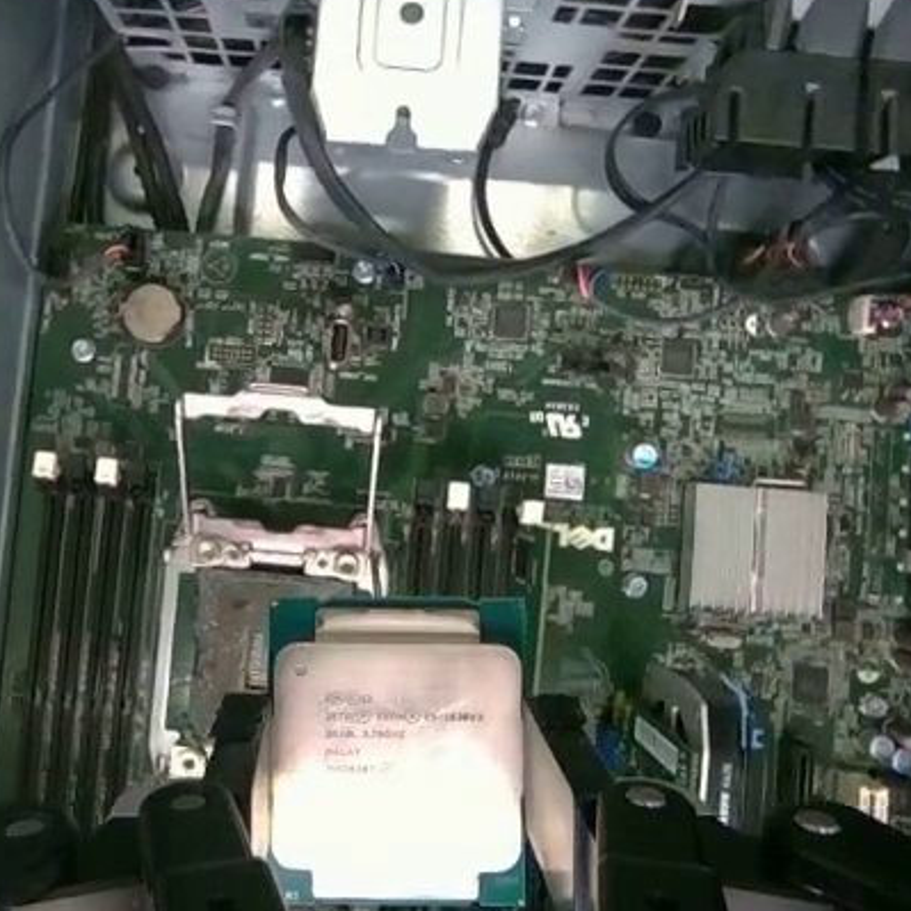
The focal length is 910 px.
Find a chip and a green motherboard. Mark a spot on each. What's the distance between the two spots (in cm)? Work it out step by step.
Chip: pixel (512, 316), depth ≈ 31.2 cm
Green motherboard: pixel (683, 492), depth ≈ 30.5 cm
Difference across the image ≈ 8.3 cm
Depth difference = 31.2 − 30.5 = 0.7 cm
Straight-line distance = √(difference across the image² + depth difference²) = √(8.3² + 0.7²) = 8.3 cm
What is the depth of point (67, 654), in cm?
30.4
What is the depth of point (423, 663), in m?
0.156
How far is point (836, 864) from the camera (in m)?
0.098
